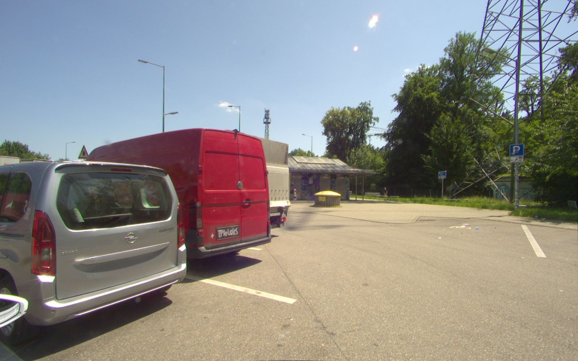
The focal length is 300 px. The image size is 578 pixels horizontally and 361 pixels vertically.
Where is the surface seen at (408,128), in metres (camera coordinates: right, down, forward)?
(20.11, -9.40, 49.74)

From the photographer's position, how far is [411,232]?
10241 millimetres

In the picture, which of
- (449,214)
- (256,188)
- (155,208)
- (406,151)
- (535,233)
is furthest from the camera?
(406,151)

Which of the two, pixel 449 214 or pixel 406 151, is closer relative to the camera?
pixel 449 214

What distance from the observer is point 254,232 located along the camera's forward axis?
229 inches

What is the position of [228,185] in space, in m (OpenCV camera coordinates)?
(-1.10, -0.02, 5.32)

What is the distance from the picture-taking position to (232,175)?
540cm

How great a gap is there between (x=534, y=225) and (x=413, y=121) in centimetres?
4149

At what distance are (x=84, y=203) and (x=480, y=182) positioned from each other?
5548cm

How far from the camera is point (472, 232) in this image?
1012 centimetres

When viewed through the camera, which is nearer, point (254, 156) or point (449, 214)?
point (254, 156)

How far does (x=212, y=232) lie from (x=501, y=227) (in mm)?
11489

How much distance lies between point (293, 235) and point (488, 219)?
1034 cm

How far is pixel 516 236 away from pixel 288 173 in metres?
7.36

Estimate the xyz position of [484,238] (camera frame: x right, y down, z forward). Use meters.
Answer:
(5.89, 1.52, 8.91)

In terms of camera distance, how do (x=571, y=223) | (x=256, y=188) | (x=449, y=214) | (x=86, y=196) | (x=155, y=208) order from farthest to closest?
(x=449, y=214), (x=571, y=223), (x=256, y=188), (x=155, y=208), (x=86, y=196)

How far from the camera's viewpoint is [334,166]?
1191 inches

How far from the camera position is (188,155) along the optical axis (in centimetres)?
509

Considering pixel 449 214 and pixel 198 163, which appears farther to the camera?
pixel 449 214

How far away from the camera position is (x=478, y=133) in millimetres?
49013

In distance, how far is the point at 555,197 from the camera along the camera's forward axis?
85.7ft

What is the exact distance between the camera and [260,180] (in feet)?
19.8

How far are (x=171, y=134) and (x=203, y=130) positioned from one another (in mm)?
821
